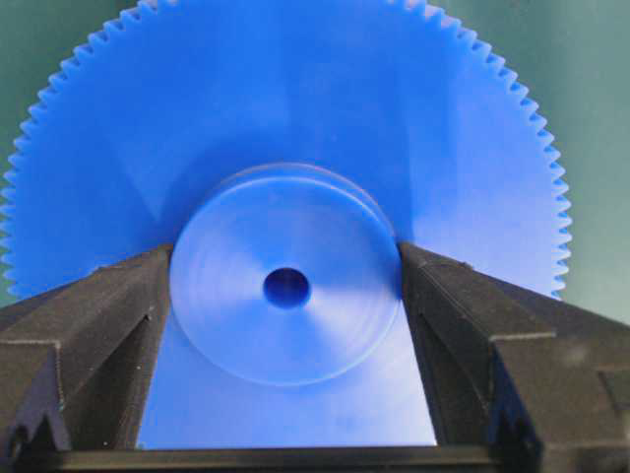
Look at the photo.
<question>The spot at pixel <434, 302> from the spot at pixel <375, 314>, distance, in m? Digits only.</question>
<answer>0.039</answer>
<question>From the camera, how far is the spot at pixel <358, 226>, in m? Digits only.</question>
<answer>0.156</answer>
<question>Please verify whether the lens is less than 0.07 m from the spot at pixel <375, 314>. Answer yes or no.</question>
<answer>no</answer>
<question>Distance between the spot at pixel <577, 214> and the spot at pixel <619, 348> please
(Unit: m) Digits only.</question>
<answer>0.163</answer>
